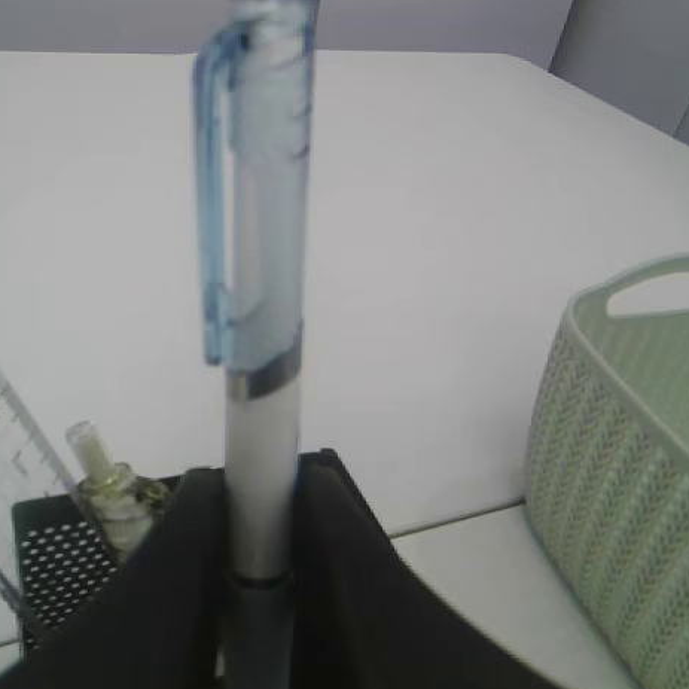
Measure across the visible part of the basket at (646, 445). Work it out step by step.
Physical span: about 13.7 cm
Edges: (623, 274), (623, 662)
Span in pixels = 662 - 274 = 388 px
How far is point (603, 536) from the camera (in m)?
0.242
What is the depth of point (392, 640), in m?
0.072
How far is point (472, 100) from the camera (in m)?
0.727
